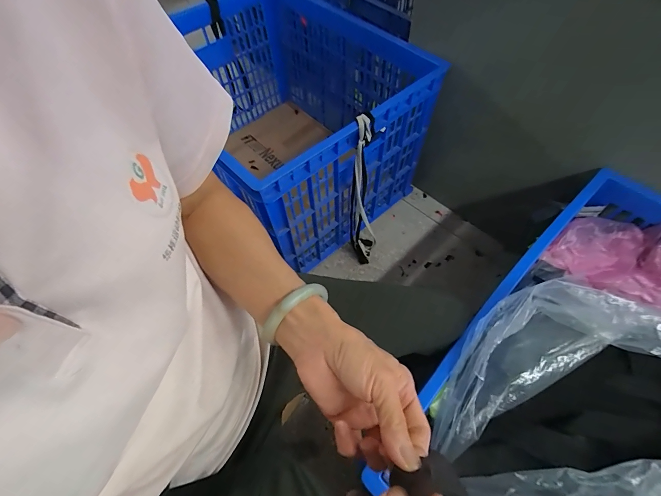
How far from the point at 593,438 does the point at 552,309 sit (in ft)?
0.647

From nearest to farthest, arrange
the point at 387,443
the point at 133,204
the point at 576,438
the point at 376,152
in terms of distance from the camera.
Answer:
the point at 133,204
the point at 387,443
the point at 576,438
the point at 376,152

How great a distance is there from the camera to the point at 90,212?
0.509ft

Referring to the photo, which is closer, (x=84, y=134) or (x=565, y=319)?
(x=84, y=134)

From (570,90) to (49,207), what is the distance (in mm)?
1125

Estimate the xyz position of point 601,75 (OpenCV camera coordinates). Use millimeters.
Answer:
(631, -402, 741)

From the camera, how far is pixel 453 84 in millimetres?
834

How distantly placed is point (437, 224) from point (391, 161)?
317mm

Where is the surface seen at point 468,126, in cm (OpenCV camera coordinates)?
(41.4, -36.3, 95.1)

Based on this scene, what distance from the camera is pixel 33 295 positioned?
0.143m

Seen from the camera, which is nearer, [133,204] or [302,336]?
[133,204]

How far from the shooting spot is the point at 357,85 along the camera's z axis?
3.732 ft

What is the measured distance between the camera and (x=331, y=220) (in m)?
0.989

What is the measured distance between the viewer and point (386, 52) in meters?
0.932

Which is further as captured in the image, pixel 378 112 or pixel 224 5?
pixel 224 5

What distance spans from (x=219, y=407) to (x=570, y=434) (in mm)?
541

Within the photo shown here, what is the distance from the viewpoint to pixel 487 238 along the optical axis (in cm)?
111.0

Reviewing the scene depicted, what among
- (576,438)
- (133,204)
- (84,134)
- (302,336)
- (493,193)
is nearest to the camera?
(84,134)

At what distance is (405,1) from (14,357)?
184.0 cm

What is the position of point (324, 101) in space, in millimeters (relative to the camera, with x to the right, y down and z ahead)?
(-25, -607, 1319)

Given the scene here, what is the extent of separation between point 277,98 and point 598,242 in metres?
1.302

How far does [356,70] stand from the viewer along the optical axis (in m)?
1.094

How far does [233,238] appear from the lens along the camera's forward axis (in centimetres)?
29.1
